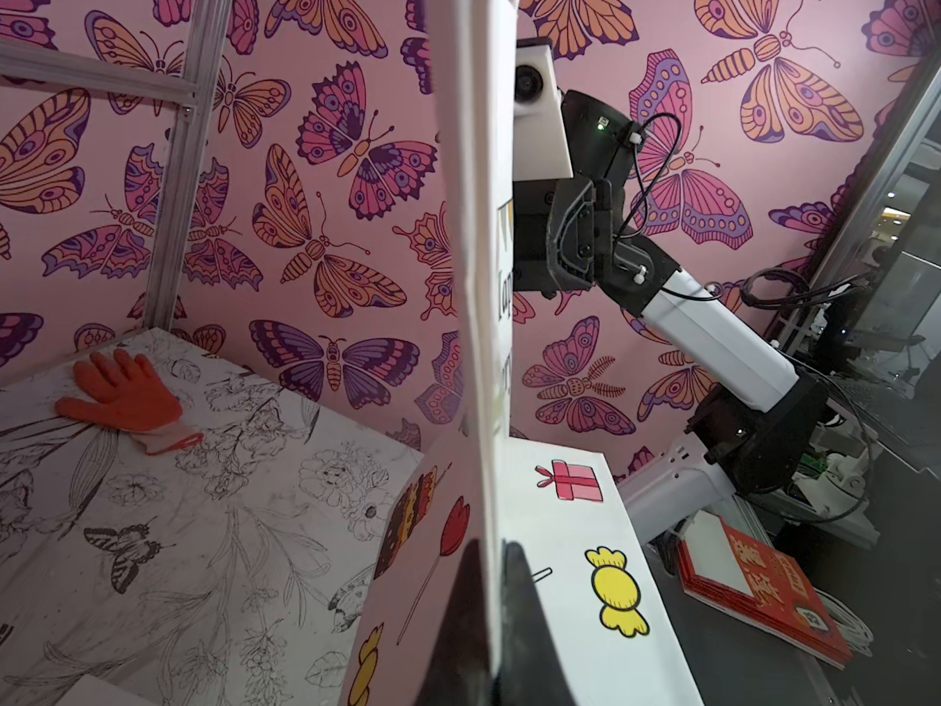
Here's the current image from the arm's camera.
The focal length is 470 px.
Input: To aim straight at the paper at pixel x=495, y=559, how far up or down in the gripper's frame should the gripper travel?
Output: Up 1.4 cm
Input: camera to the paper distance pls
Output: ~8.2 cm
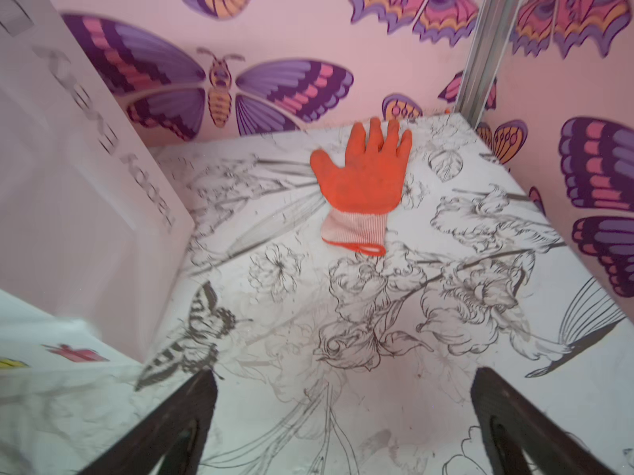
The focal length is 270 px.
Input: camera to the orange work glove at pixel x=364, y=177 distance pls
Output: ~32.8 cm
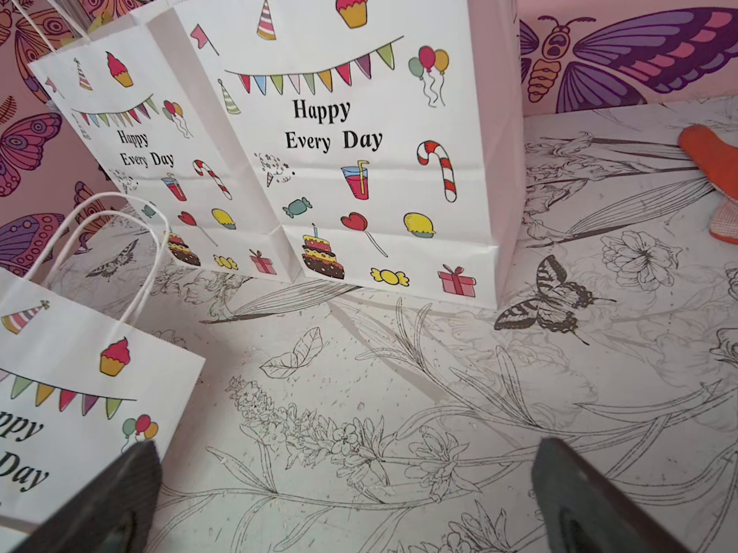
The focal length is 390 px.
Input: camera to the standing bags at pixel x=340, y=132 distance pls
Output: ~28.0 cm
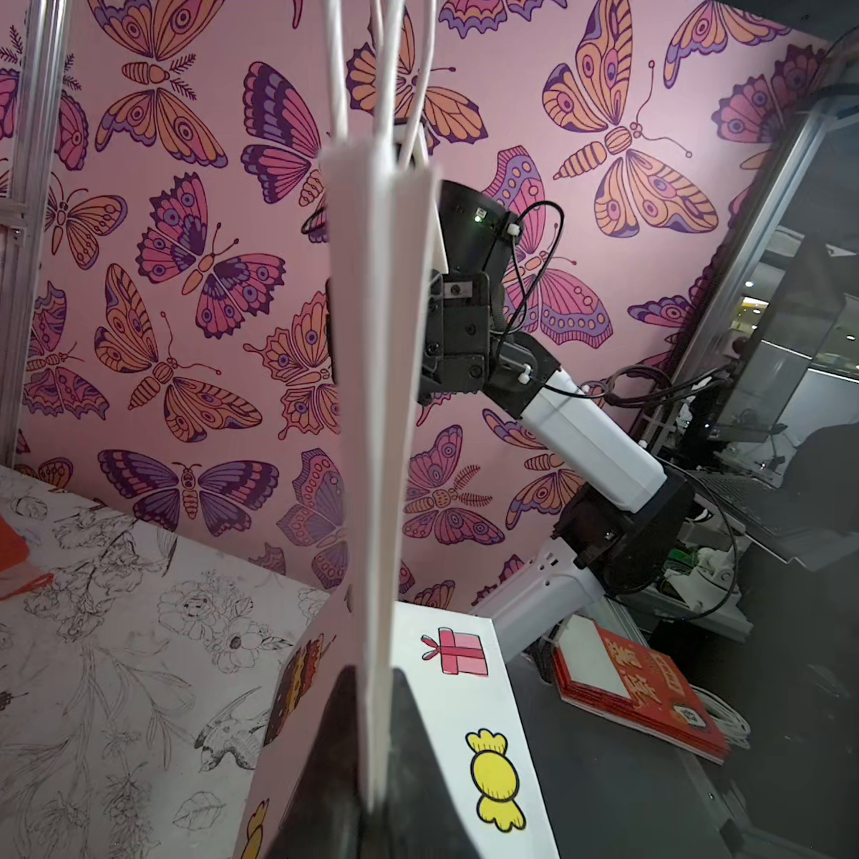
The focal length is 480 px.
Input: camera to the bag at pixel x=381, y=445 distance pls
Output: ~5.6 cm
